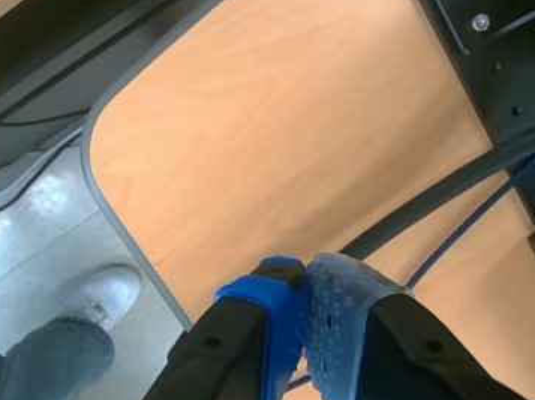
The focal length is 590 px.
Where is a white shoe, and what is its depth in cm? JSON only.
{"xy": [110, 291], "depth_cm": 115.2}
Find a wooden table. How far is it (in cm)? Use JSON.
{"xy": [263, 114], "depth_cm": 37.8}
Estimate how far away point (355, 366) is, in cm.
10.8
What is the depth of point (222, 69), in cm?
37.0
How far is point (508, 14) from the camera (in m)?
0.35
